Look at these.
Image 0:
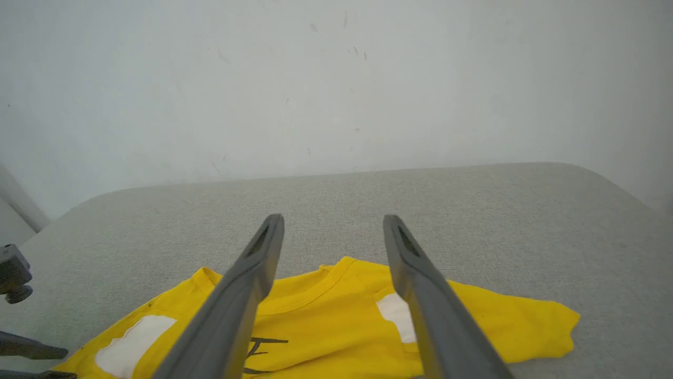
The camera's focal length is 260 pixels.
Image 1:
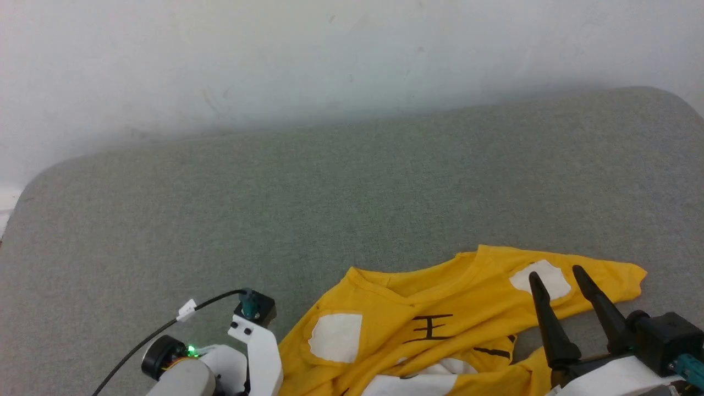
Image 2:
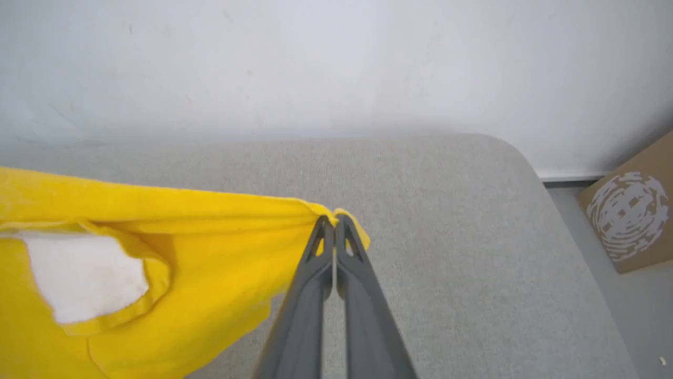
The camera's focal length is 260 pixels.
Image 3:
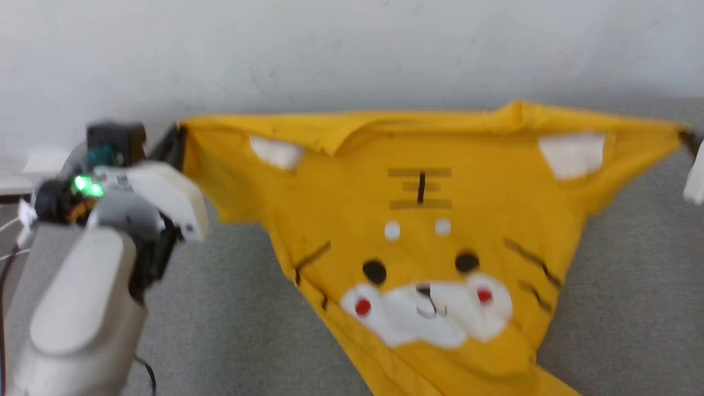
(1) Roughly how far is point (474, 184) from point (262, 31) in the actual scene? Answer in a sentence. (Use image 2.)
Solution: The distance separating point (474, 184) and point (262, 31) is roughly 0.382 metres.
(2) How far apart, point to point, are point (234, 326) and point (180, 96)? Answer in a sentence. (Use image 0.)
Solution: Measured point to point, point (234, 326) and point (180, 96) are 0.678 metres apart.
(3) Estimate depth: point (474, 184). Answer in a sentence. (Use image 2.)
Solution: The depth at point (474, 184) is 0.366 metres.
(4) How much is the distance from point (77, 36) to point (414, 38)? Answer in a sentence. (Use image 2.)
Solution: The 3D distance between point (77, 36) and point (414, 38) comes to 0.508 metres.
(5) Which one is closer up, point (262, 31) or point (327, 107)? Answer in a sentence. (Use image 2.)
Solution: Of point (262, 31) and point (327, 107), the one in front from the camera's view is point (262, 31).
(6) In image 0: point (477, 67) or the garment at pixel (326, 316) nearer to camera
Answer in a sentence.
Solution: Comparing point (477, 67) and the garment at pixel (326, 316), the smaller distance from the camera belongs to the garment at pixel (326, 316).
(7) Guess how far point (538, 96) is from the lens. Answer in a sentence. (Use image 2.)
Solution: Relative to the camera, point (538, 96) sits at a depth of 0.510 metres.
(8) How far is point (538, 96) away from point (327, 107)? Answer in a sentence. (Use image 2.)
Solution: A straight line from point (538, 96) to point (327, 107) would be 0.429 metres long.
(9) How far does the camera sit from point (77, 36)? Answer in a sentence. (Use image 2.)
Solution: The depth of point (77, 36) is 0.361 metres.
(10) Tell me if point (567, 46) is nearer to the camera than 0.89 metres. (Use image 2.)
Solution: Yes
